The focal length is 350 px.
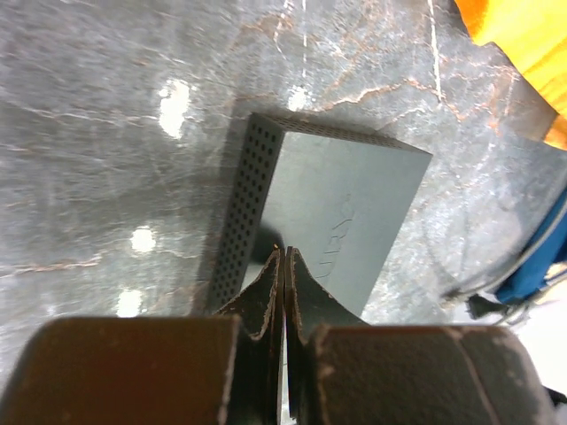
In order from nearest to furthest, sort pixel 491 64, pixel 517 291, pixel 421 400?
1. pixel 421 400
2. pixel 491 64
3. pixel 517 291

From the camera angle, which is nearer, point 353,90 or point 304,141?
point 304,141

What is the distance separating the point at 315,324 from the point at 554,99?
0.292m

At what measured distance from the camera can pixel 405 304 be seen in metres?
0.323

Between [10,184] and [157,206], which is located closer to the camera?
[10,184]

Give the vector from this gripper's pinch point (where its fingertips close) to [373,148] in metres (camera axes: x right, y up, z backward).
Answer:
(0.039, 0.048, -0.005)

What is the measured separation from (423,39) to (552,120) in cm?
22.4

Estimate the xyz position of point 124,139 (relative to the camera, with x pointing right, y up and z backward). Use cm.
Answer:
(-5.6, 2.6, -11.8)

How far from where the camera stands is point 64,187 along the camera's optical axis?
0.376ft

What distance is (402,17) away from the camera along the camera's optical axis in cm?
16.0

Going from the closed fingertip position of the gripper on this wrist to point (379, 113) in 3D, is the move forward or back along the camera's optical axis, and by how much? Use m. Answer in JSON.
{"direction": "forward", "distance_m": 0.033}

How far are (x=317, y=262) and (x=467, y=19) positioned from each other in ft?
0.455

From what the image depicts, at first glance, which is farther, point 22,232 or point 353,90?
point 353,90

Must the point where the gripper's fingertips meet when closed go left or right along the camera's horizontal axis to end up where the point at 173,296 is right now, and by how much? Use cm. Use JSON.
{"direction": "left", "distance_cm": 5.2}

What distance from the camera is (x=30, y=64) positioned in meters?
0.095

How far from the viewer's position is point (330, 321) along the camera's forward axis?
7.9 centimetres

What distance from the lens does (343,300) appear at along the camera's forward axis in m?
0.203

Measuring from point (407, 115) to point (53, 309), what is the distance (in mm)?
194

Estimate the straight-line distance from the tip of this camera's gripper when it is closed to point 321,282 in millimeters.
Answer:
41

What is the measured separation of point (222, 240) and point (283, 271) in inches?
1.96

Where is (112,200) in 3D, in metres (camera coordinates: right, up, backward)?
(-0.064, 0.005, -0.126)

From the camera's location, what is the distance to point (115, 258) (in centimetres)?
13.7

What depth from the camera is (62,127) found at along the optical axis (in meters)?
0.106

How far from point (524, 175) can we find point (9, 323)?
40.8 centimetres

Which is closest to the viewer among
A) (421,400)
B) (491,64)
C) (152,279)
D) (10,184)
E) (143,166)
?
(421,400)

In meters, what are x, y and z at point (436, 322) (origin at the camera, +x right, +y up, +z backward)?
(0.172, -0.126, -0.401)

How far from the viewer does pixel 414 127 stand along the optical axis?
204 millimetres
